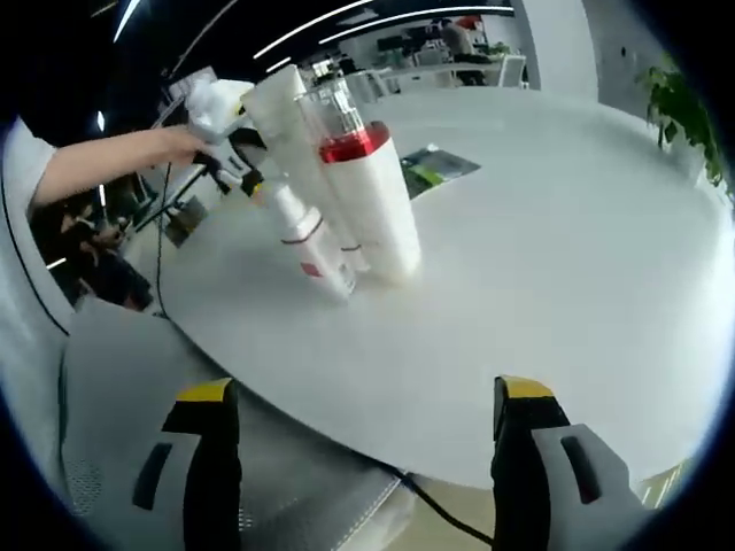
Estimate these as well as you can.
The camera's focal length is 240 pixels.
Q: Report the depth value at the surface at (432, 410). Measure in inches. Use a full sentence.
A: The image puts the surface at (432, 410) at a depth of 5.4 in.
Q: which is deeper the surface at (268, 106) or the surface at (309, 195)
Use a full sentence.
A: In terms of distance to the camera, between the surface at (268, 106) and the surface at (309, 195) the larger belongs to the surface at (309, 195).
Q: So which is further, the surface at (416, 95) or the surface at (330, 316)? Use a full sentence.
A: Measured from the camera, the farther of the surface at (416, 95) and the surface at (330, 316) is the surface at (416, 95).
Q: Tell me how far into the scene the surface at (476, 344) sits, measured from the camera. Measure in inches. Use a full sentence.
A: Along the camera's viewing axis, the surface at (476, 344) is 6.1 in out.
Q: How far is the surface at (268, 106) from the surface at (474, 254), in inches? Use a full sentence.
A: In the real scene, the surface at (268, 106) and the surface at (474, 254) are separated by 8.1 in, point to point.
Q: Estimate the distance from the camera to the surface at (474, 254). Measure in inches. Tell me briefly.
A: The scene depth at the surface at (474, 254) is 8.0 in.
